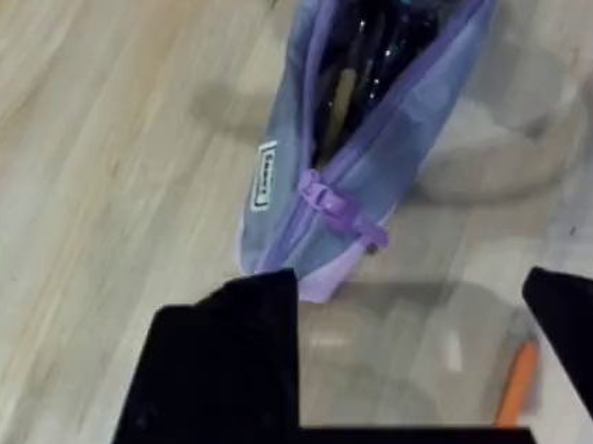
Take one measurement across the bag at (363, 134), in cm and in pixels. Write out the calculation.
Physical size ~ 8.7 cm
Edge pixels: (273, 109), (427, 152)
Apparent size = sqrt((427 - 273)**2 + (152 - 109)**2) = 160 px
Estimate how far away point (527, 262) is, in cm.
32.7
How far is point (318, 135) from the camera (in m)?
0.309
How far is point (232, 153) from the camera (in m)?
0.354
